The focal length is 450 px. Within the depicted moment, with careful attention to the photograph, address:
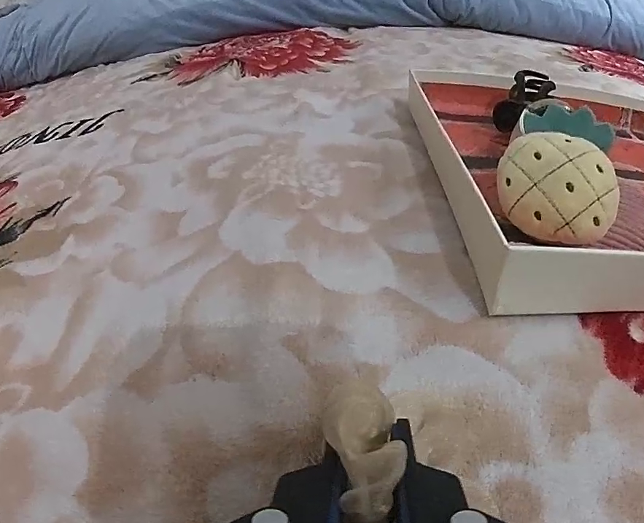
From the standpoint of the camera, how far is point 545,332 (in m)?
0.164

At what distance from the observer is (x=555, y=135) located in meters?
0.190

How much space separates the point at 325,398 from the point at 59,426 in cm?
10.3

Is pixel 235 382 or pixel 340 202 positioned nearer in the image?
pixel 235 382

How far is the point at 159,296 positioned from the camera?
192 millimetres

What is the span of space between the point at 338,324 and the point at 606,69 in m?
0.615

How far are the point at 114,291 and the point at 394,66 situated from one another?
1.270 ft

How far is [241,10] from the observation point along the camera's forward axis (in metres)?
0.630

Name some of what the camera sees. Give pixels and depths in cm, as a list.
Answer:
- plush pineapple (556, 189): 17.7 cm
- cream scrunchie (363, 436): 10.4 cm
- floral blanket (164, 268): 20.7 cm

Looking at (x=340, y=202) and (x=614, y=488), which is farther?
(x=340, y=202)

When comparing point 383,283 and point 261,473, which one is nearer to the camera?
point 261,473

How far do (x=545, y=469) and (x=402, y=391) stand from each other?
0.056 m

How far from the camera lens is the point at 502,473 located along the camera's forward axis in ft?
0.397

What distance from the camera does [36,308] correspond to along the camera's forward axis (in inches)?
7.61

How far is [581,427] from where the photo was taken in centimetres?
13.0

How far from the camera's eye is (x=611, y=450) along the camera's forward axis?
12.1 centimetres

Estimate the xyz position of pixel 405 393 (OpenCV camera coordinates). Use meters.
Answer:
(0.028, 0.045, 0.147)

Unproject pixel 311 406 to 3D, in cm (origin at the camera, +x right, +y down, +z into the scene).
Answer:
(-0.4, 4.8, 14.5)
